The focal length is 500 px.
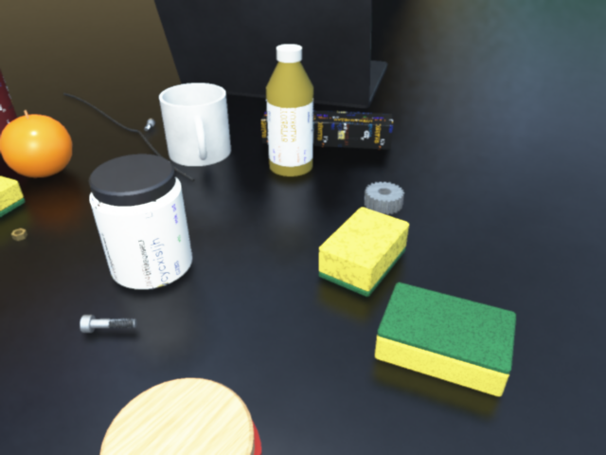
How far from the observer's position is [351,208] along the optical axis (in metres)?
0.609

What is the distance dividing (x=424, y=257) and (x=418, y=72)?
608 mm

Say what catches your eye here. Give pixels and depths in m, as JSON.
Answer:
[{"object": "sponge", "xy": [448, 337], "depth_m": 0.396}, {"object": "jar", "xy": [141, 220], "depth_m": 0.440}, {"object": "laptop", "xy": [253, 36], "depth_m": 0.807}, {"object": "mug", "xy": [194, 121], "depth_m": 0.644}]

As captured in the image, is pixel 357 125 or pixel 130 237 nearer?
pixel 130 237

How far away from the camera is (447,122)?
0.816 m

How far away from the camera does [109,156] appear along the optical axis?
71.9 centimetres

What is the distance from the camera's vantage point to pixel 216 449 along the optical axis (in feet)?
0.833

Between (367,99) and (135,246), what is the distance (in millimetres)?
524

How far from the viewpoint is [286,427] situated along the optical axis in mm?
369

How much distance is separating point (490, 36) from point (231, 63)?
725 mm

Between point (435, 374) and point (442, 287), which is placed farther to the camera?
point (442, 287)

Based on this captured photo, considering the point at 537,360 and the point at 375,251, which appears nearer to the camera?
the point at 537,360

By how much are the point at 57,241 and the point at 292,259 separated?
0.261 metres

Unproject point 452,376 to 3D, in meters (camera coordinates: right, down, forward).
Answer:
(0.117, 0.117, 0.396)

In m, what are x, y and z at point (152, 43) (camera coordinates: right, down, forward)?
(-0.357, -0.438, 1.197)

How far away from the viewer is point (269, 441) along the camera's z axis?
360 millimetres

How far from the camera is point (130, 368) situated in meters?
0.413

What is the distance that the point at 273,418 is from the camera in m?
0.375
